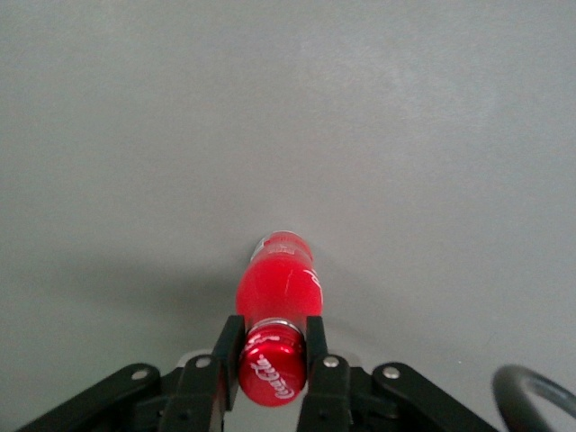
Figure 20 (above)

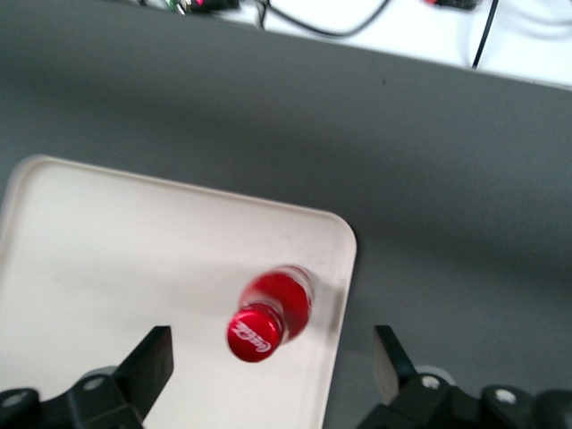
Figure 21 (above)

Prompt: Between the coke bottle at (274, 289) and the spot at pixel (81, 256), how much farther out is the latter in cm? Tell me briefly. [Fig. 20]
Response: Something like 13.6 centimeters.

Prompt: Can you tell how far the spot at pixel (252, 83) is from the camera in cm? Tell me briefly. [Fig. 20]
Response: That's 28.9 centimeters.

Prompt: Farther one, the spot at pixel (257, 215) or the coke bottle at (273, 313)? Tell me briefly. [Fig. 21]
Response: The spot at pixel (257, 215) is more distant.

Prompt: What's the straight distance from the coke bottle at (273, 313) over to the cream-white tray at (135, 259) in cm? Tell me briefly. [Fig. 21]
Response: About 22.1 centimeters apart.

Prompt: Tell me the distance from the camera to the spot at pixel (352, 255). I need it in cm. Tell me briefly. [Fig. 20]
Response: Approximately 31.1 centimeters.

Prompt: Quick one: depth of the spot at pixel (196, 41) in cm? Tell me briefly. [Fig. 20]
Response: Roughly 28.4 centimeters.

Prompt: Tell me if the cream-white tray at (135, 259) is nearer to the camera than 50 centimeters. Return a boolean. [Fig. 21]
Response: True

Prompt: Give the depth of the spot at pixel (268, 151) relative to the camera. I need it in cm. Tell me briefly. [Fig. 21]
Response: About 37.5 centimeters from the camera.

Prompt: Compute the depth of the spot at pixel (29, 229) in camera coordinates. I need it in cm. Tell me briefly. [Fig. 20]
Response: The camera is 30.2 centimeters from the spot at pixel (29, 229).

